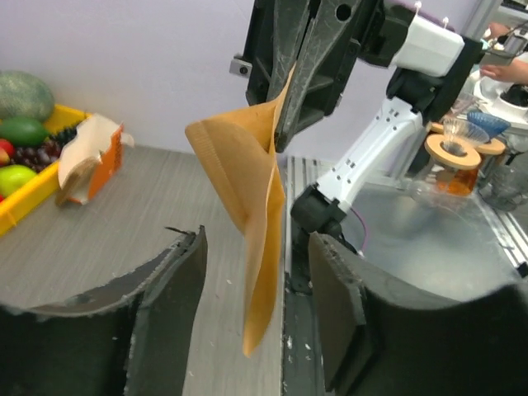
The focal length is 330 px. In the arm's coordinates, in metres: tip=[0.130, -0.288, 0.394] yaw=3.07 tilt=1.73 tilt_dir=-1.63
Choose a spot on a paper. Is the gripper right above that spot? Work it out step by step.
Paper: at (233, 146)
Spot straight below the gripper: (257, 239)
Error right in the picture ≈ -0.013 m
Error up in the picture ≈ 0.004 m
Picture right, in the arm's axes = (cos(yaw), sin(yaw)) = (cos(3.07), sin(3.07)) = (-0.997, 0.072)
Picture up, in the arm's axes = (-sin(yaw), cos(yaw)) = (-0.072, -0.997)
Move = error right × picture right + error up × picture up = -0.013 × (-0.997, 0.072) + 0.004 × (-0.072, -0.997) = (0.013, -0.005) m
Goal = tip + move = (0.130, -0.288) + (0.013, -0.005) = (0.143, -0.293) m
Distance to move = √(0.013² + (-0.005)²) = 0.014 m
Lined up (within 0.02 m)? 0.014 < 0.02, so yes
